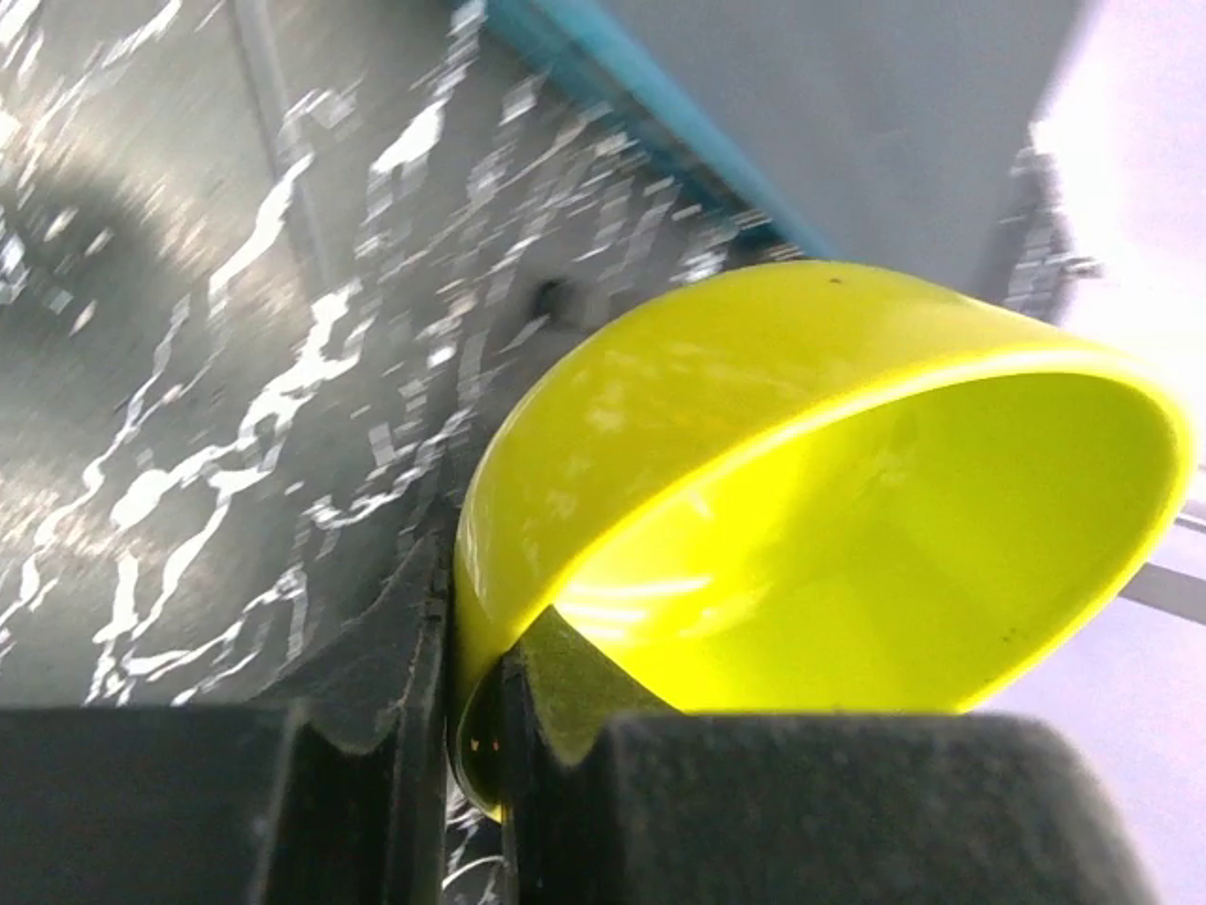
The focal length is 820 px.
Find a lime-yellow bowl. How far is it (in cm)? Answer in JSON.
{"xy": [830, 485], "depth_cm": 16.3}
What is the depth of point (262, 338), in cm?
29.0
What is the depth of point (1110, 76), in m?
0.614
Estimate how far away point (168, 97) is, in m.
0.248
